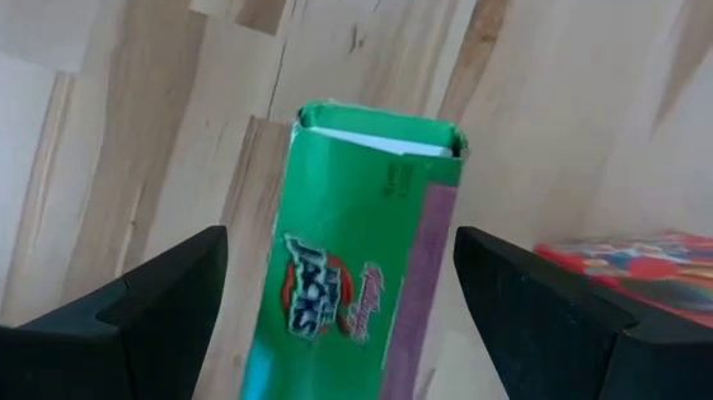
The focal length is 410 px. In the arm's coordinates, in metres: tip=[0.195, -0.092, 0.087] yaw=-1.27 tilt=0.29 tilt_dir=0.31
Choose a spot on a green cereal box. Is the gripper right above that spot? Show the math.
Green cereal box: pixel (357, 274)
Going straight down, the gripper lands at: (346, 246)
Offset right in the picture ~ 0.000 m
Offset up in the picture ~ 0.000 m
Picture right, in the arm's axes = (cos(yaw), sin(yaw)) = (cos(-1.27), sin(-1.27)) = (0.296, -0.955)
Picture up, in the arm's axes = (-sin(yaw), cos(yaw)) = (0.955, 0.296)
Move = offset right * picture right + offset up * picture up = 0.000 * (0.296, -0.955) + 0.000 * (0.955, 0.296) = (0.000, 0.000) m
Target = tip + move = (0.195, -0.092) + (0.000, 0.000) = (0.195, -0.092) m
Distance to move = sqrt(0.000**2 + 0.000**2) = 0.000 m
Lined up (within 0.02 m)? 0.000 < 0.02, so yes
